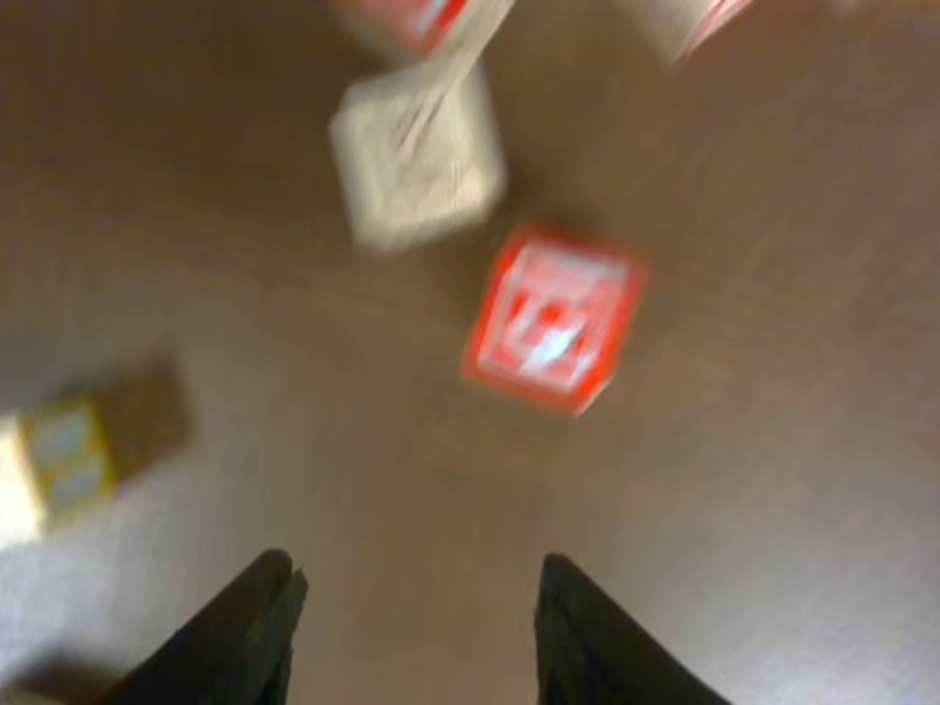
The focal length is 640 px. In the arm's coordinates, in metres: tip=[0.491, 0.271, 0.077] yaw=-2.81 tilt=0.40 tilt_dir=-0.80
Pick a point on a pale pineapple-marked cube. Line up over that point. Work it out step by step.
Pale pineapple-marked cube: at (18, 469)
Where the gripper would land: (465, 456)
Offset right in the picture ≈ -0.115 m
Offset up in the picture ≈ -0.002 m
Picture right, in the arm's axes = (cos(yaw), sin(yaw)) = (cos(-2.81), sin(-2.81)) = (-0.946, -0.326)
Picture up, in the arm's axes = (-sin(yaw), cos(yaw)) = (0.326, -0.946)
Move = offset right × picture right + offset up × picture up = -0.115 × (-0.946, -0.326) + (-0.002) × (0.326, -0.946) = (0.108, 0.039) m
New position = tip + move = (0.491, 0.271) + (0.108, 0.039) = (0.599, 0.310) m
Distance to move = √(0.108² + 0.039²) = 0.115 m
Lined up already (within 0.02 m)? 0.115 ≥ 0.02, so no
